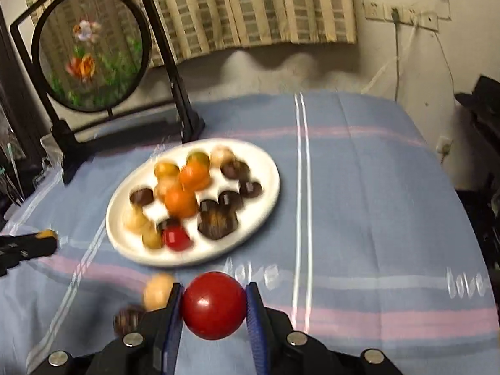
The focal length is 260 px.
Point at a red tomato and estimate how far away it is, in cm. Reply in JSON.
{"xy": [213, 306], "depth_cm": 10.4}
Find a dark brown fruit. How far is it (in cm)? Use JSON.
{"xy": [236, 169], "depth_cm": 37.5}
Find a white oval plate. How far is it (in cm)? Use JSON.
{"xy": [192, 256], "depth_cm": 27.1}
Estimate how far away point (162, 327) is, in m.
0.084
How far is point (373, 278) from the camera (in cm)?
22.0
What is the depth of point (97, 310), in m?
0.291
